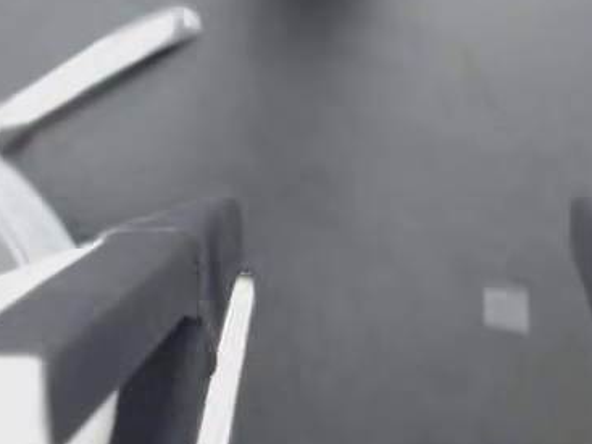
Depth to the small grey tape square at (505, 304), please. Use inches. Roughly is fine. About 17 in.
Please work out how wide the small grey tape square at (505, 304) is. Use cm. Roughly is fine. 2 cm wide.
